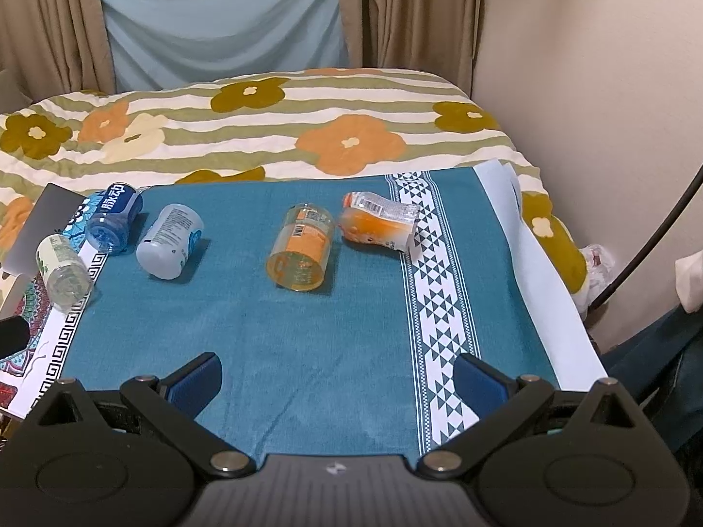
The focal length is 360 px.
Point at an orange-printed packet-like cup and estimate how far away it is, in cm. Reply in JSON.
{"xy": [371, 218], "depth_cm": 38.6}
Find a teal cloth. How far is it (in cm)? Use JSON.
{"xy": [328, 369], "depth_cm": 33.1}
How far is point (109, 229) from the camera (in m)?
0.400
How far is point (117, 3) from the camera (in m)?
1.055
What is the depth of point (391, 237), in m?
0.388
